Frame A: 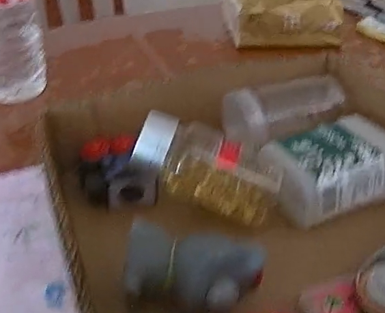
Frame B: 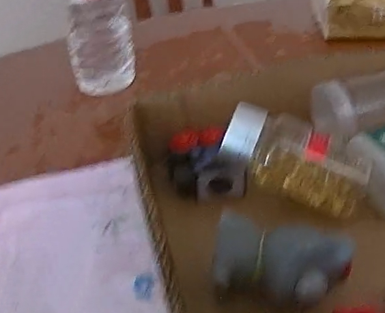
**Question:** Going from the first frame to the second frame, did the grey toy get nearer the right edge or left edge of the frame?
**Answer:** Right edge

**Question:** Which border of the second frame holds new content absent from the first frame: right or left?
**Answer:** Left

